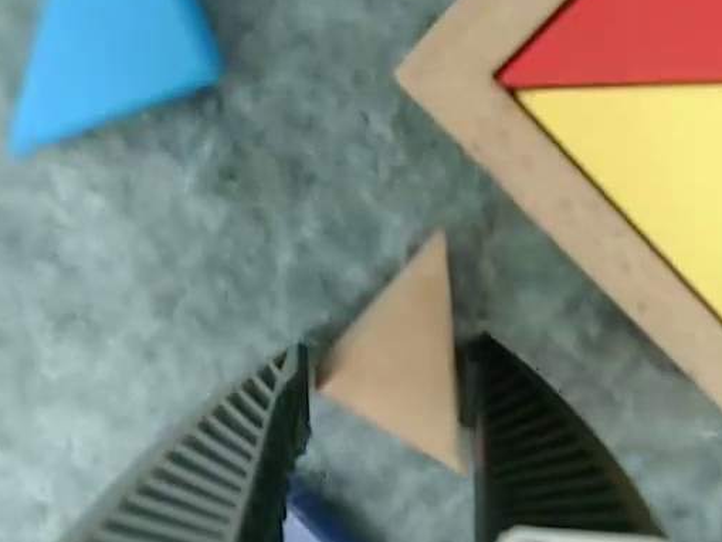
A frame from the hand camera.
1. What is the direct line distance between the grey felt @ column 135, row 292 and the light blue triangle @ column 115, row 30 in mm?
~46 mm
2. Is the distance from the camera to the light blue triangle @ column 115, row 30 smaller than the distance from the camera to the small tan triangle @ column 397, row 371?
yes
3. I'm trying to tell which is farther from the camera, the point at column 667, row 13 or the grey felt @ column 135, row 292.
the grey felt @ column 135, row 292
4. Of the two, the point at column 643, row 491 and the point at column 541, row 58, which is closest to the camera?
the point at column 541, row 58
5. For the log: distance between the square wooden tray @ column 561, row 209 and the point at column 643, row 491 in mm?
~69 mm
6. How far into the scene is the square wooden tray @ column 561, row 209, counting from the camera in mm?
~102 mm
